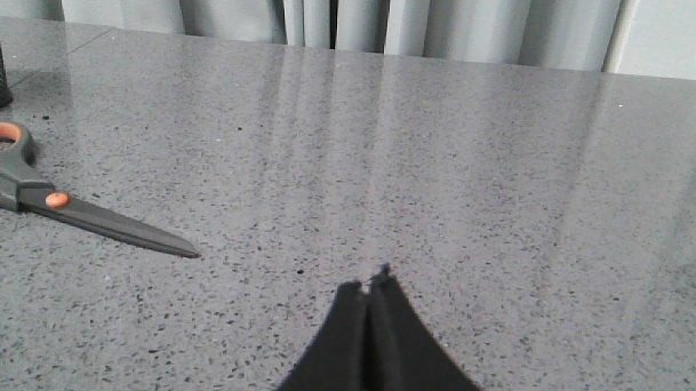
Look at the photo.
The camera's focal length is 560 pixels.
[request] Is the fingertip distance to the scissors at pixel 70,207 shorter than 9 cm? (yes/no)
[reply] No.
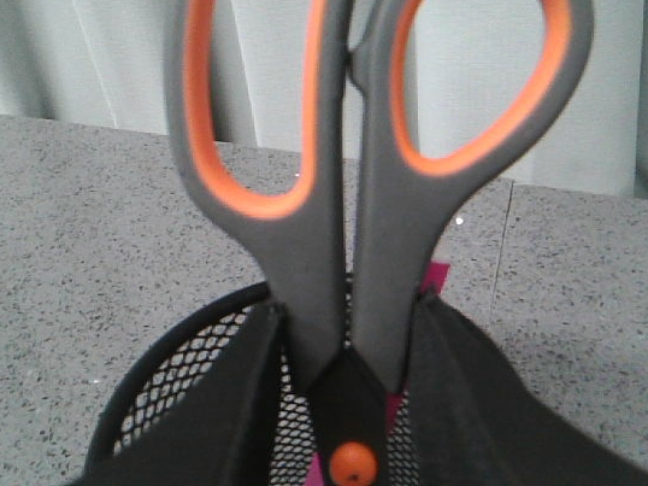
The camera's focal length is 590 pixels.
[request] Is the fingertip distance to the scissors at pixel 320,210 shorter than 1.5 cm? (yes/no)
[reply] No.
